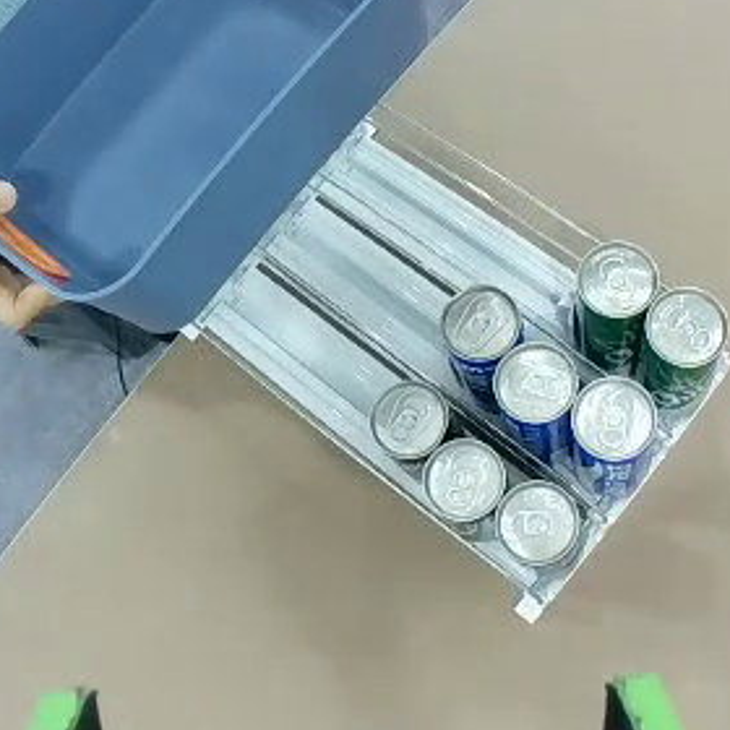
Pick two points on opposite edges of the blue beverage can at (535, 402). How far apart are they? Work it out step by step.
Physical span ≈ 4.6 cm
Edge pixels: (496, 402), (572, 402)
Span in pixels = 572 − 496 = 76 px
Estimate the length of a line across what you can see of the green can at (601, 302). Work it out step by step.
Physical span ≈ 4.4 cm
Edge pixels: (577, 296), (645, 314)
Span in pixels = √((645 − 577)² + (314 − 296)²) = 70 px
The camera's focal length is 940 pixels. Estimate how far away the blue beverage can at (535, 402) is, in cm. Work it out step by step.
Depth = focal length × physical span ÷ span in pixels = 940 × 4.6 ÷ 76 = 56.9 cm
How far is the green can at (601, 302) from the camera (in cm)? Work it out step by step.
Depth = focal length × physical span ÷ span in pixels = 940 × 4.4 ÷ 70 = 59.1 cm
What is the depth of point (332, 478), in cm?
72.4
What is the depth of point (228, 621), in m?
0.713
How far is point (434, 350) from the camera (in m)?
0.726
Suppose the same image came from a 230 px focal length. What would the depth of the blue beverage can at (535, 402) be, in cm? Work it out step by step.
Depth = focal length × physical span ÷ span in pixels = 230 × 4.6 ÷ 76 = 13.9 cm
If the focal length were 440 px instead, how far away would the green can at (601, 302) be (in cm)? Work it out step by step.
Depth = focal length × physical span ÷ span in pixels = 440 × 4.4 ÷ 70 = 27.7 cm
